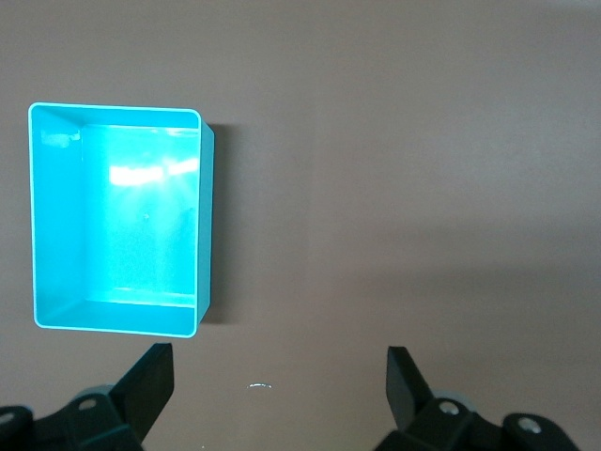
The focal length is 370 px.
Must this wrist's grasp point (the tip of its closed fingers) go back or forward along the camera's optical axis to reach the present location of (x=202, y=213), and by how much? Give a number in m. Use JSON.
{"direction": "forward", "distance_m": 0.372}

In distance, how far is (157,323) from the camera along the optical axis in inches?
21.81

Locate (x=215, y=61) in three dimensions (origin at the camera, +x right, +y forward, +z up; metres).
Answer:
(-0.140, 0.576, 0.267)

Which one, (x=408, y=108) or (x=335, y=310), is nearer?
(x=408, y=108)

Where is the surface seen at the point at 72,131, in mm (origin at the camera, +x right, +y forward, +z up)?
(-370, 578, 158)

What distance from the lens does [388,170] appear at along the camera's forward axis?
588mm

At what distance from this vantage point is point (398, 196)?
59.2 cm

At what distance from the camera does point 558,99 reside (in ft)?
1.87

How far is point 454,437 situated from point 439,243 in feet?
1.77

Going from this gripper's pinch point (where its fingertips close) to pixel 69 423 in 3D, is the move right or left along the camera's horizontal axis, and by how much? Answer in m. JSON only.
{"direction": "left", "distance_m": 0.053}

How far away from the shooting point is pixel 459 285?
60.5 cm

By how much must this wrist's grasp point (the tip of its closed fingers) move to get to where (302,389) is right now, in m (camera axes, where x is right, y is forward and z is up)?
(0.009, 0.468, -0.216)

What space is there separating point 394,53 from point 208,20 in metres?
0.30

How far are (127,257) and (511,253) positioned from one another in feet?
2.11

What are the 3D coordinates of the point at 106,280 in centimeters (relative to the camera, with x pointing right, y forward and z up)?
(-33.8, 62.0, -8.7)

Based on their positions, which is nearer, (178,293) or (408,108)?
(408,108)

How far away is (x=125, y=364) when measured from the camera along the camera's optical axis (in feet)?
2.08

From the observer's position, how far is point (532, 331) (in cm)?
61.0

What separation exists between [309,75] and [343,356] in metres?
0.47

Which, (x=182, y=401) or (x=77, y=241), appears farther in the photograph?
(x=182, y=401)

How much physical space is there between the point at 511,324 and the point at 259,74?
0.59 meters

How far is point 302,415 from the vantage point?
63.8cm

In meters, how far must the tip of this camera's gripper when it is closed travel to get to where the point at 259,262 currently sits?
0.45

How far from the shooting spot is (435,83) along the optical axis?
0.57m

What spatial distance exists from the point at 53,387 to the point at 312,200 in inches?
22.33
